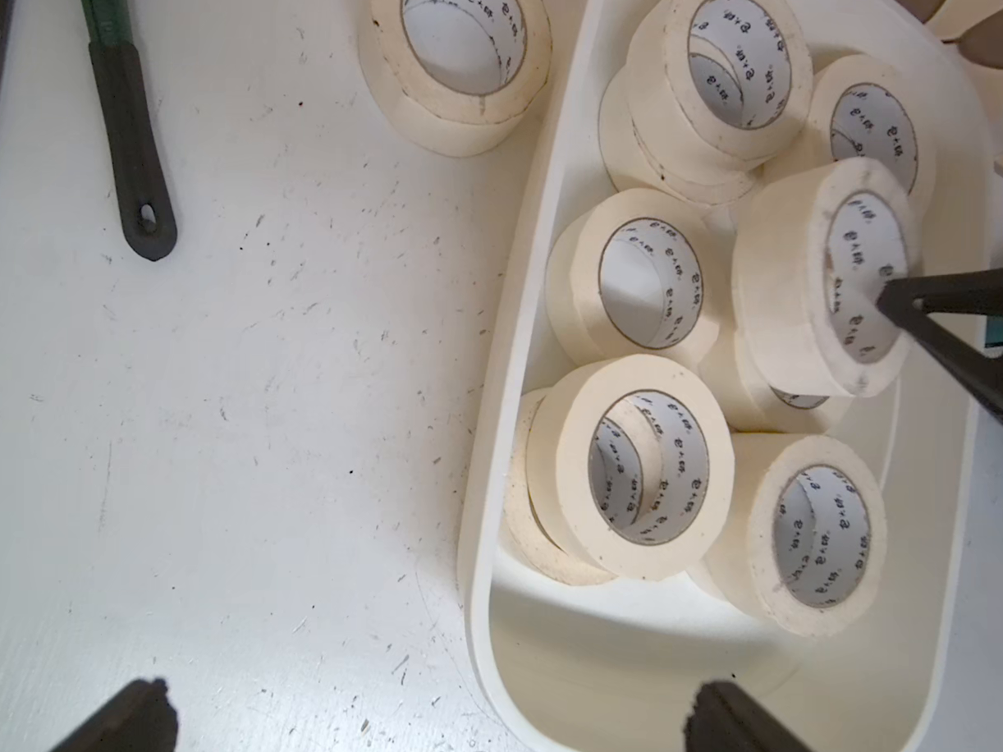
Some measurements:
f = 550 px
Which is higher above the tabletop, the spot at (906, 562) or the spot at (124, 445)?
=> spot at (906, 562)
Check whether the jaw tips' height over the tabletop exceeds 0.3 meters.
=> No
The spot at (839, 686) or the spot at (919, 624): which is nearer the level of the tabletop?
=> spot at (839, 686)
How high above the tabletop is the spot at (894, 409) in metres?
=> 0.041
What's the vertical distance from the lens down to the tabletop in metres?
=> 0.330
